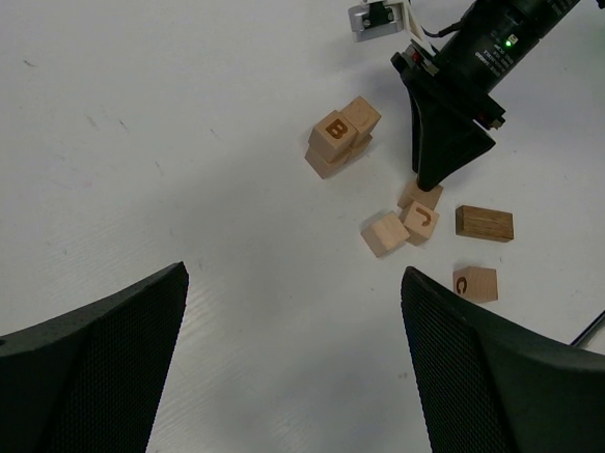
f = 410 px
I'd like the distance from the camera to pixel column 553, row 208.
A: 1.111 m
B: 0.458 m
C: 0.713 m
B
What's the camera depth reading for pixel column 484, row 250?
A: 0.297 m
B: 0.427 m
B
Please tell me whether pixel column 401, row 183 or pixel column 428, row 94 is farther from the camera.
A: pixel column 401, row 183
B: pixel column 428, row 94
A
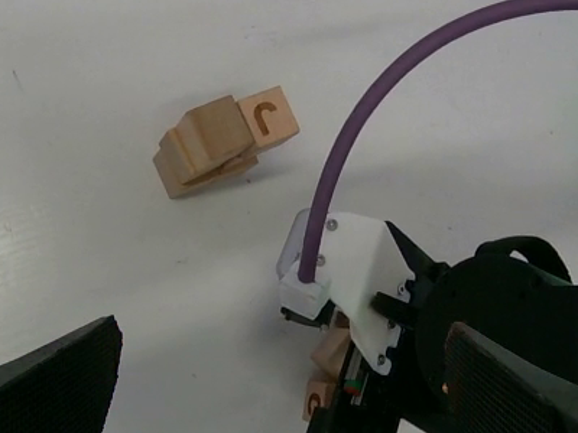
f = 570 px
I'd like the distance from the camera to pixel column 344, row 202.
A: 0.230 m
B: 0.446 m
B
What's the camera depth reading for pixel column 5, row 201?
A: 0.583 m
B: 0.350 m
B
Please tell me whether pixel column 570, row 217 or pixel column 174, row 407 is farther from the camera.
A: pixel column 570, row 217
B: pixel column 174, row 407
A
